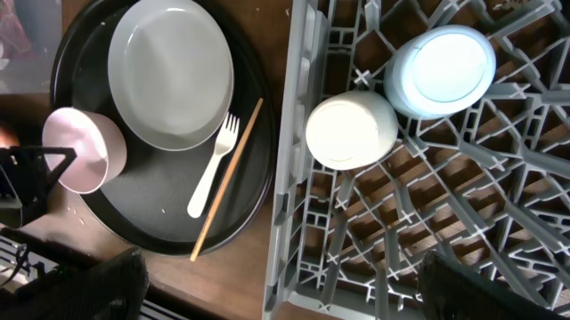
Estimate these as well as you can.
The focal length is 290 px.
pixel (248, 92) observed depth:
35.0 centimetres
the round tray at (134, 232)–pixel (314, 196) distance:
30.3 centimetres
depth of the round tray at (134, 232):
45.3 centimetres
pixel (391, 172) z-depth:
31.2 centimetres
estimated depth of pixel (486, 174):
28.0 centimetres
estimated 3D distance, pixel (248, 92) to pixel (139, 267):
28.3 centimetres
